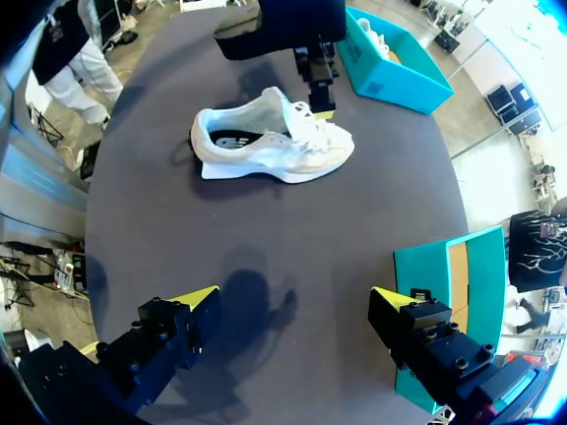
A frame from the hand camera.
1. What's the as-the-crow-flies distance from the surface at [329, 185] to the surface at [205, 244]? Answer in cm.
The 3D distance between the surface at [329, 185] and the surface at [205, 244] comes to 24.9 cm.
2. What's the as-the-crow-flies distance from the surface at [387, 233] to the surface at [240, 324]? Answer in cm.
The 3D distance between the surface at [387, 233] and the surface at [240, 324] comes to 32.9 cm.
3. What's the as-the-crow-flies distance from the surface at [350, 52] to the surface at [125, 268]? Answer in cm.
The 3D distance between the surface at [350, 52] and the surface at [125, 268] comes to 75.0 cm.
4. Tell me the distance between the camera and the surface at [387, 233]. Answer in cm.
The surface at [387, 233] sits 38.5 cm from the camera.
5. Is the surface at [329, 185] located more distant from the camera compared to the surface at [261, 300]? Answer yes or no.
yes
